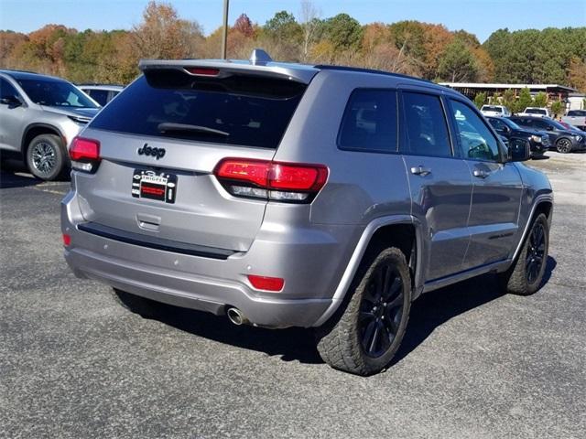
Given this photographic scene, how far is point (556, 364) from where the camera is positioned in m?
4.69

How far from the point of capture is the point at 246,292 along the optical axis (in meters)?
3.58

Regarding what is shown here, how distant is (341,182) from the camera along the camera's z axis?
3.74 m

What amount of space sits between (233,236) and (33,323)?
1.90 meters

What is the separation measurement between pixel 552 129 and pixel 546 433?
1276 inches

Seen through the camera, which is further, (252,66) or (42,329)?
(42,329)

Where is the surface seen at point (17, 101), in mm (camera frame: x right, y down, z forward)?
(-4613, -1988, 11867)

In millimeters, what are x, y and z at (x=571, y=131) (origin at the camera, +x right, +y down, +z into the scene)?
(13049, -4135, 33125)

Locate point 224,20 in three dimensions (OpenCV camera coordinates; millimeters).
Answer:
(-2113, -6168, 21922)

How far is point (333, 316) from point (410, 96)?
1.66 meters

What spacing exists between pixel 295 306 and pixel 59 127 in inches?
350

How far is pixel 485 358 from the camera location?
4.68 m

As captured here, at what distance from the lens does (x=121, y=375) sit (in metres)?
3.93

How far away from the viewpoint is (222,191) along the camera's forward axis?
3.62 m

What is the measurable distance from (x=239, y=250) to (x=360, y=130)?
1.05m

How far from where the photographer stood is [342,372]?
13.8ft

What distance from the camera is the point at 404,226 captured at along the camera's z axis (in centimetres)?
436

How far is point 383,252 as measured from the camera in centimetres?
414

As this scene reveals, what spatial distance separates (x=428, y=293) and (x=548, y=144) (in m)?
26.0

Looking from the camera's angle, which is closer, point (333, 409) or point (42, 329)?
point (333, 409)

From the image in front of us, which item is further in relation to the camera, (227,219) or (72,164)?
(72,164)
